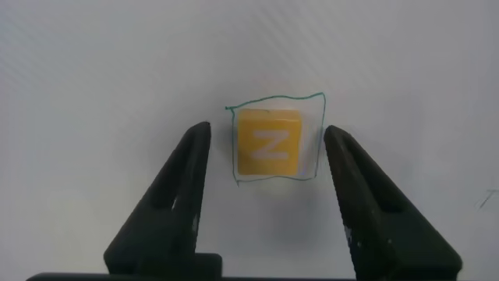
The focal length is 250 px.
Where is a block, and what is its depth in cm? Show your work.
Pixel: (269, 128)
Edge pixels: (268, 174), (270, 110)
Size in the image = √((270 − 268)² + (174 − 110)²) = 64 px
True size ≈ 3.4 cm
Depth = focal length × true size / size in the image = 250 × 3.4 / 64 = 13.3 cm
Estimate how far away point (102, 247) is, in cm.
16.8
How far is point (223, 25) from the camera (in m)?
0.113
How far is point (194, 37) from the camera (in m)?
0.115
